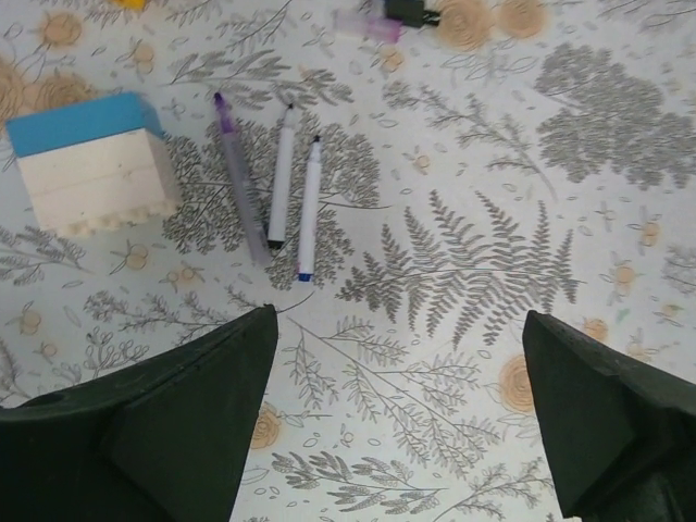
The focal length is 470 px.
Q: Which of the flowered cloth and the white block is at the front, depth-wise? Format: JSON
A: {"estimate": "white block"}
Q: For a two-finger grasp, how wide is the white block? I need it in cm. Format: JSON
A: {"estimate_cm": 1.9}
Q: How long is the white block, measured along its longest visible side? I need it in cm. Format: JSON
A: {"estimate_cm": 6.2}
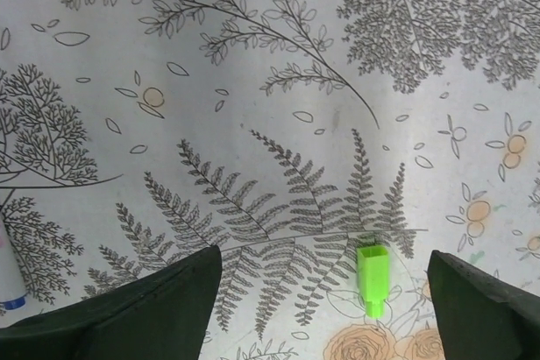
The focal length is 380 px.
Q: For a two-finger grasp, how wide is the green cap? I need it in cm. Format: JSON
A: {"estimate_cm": 1.5}
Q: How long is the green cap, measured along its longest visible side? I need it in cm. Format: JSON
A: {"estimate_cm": 3.7}
